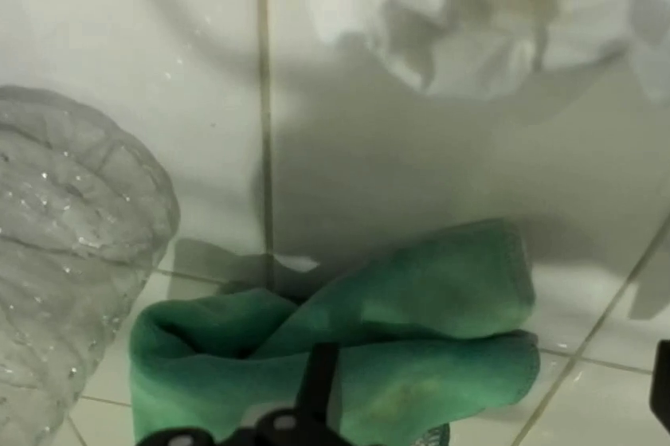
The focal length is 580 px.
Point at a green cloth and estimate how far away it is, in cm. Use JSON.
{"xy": [425, 313], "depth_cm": 16.7}
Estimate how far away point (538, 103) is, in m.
0.139
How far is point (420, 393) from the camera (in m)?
0.170
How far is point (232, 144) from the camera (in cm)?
16.2
